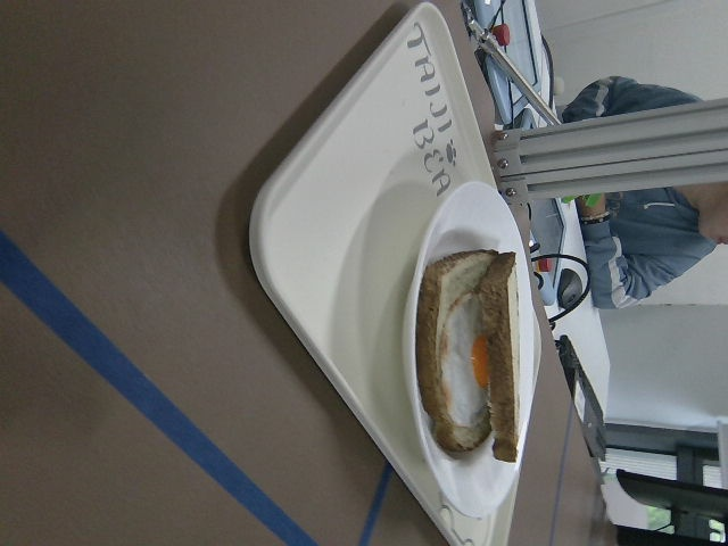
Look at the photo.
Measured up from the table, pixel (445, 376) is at 2.2cm.
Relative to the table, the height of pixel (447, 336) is 2.4cm.
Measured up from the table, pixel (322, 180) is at 0.0cm.
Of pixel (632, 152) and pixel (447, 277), pixel (632, 152) is higher.
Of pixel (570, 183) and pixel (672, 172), pixel (672, 172) is higher.
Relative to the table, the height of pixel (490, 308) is 4.6cm.
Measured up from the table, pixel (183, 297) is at 0.0cm.
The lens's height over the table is 16.3cm.
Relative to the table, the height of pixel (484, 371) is 3.6cm.
